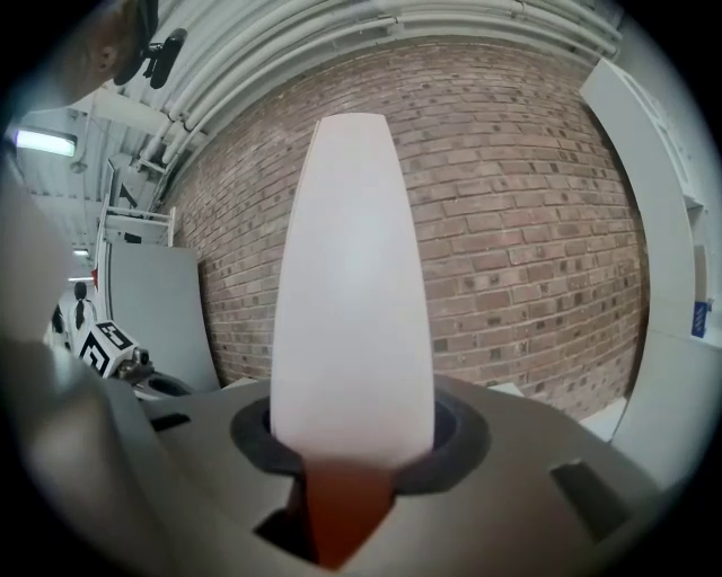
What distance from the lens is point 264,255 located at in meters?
0.668

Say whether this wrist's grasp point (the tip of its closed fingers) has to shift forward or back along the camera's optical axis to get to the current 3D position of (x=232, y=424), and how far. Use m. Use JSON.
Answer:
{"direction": "back", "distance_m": 0.065}

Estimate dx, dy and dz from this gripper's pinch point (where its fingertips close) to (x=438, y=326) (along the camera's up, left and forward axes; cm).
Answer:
(-6.6, -24.4, 37.9)

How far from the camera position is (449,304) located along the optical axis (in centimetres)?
47.4

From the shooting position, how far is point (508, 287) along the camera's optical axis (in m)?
0.417

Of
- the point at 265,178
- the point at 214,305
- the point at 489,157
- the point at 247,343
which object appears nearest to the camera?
the point at 489,157

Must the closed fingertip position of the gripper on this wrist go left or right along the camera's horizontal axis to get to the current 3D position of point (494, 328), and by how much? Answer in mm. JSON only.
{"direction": "right", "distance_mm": 415}

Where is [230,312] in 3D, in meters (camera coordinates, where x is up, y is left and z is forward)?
(-0.134, 0.678, 0.764)

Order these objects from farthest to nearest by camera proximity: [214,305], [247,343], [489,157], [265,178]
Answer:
1. [214,305]
2. [247,343]
3. [265,178]
4. [489,157]

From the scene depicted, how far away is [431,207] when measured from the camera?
47.3 cm

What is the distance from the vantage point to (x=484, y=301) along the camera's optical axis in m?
0.442

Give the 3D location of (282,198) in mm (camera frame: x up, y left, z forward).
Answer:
(369, 324, 630)

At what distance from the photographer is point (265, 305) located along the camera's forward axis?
0.680m

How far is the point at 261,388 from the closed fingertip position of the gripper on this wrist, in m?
0.056

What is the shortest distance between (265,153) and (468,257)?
3.296 feet

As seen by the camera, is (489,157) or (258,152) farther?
(258,152)

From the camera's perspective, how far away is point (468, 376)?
1.505 ft

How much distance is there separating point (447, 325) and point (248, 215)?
94.2 centimetres

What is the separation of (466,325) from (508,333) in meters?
0.144

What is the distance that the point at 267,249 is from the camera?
2.171 ft

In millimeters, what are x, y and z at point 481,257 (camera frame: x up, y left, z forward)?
(88, -356, 439)

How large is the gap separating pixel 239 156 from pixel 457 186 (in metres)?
1.140

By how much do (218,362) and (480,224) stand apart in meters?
1.485

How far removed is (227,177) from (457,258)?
4.121 feet

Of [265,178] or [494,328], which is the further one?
[265,178]

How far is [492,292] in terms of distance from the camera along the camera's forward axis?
433 mm

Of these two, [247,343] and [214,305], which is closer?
[247,343]
